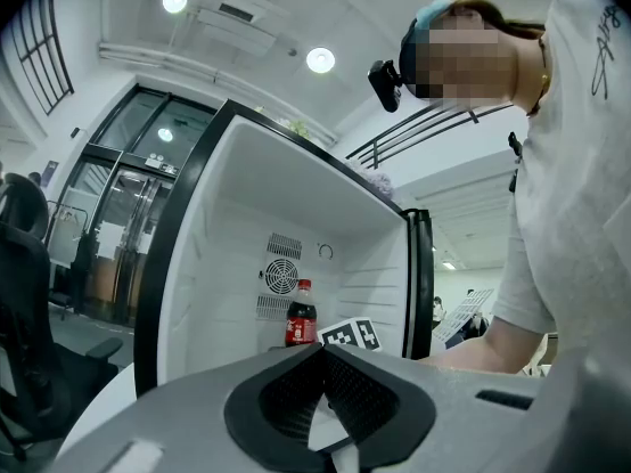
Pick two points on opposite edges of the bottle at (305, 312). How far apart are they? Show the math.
True size: about 5.7 cm
Endpoints: (287, 312), (316, 312)
Apparent size = 316 - 287 = 29 px
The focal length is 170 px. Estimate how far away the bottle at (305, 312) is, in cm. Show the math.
Distance from the camera = focal length * true size / apparent size = 170 * 5.7 / 29 = 33.4 cm
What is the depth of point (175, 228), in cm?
12.0
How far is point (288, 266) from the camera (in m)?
0.41
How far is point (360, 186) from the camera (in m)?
0.28
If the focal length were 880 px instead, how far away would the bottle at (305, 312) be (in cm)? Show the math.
Distance from the camera = focal length * true size / apparent size = 880 * 5.7 / 29 = 173.0 cm
